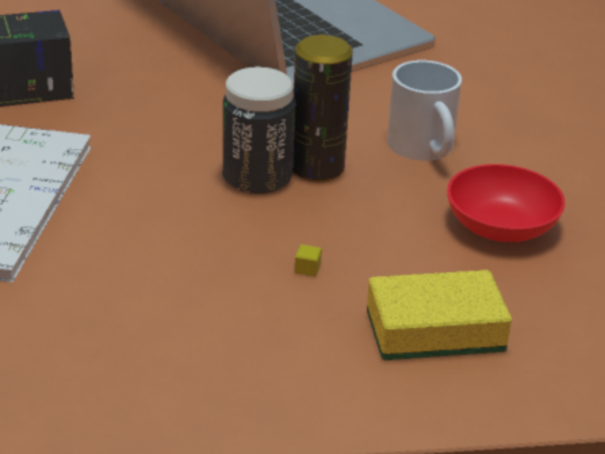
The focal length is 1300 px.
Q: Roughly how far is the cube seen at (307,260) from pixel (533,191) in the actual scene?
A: The real-world distance between the cube seen at (307,260) and pixel (533,191) is approximately 0.24 metres.
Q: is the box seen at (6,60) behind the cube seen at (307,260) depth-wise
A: Yes
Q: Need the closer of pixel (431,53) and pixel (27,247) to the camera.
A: In the comparison between pixel (431,53) and pixel (27,247), the closer to the camera is pixel (27,247).
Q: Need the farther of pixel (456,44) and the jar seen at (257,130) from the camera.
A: Of pixel (456,44) and the jar seen at (257,130), the more remote from the camera is pixel (456,44).
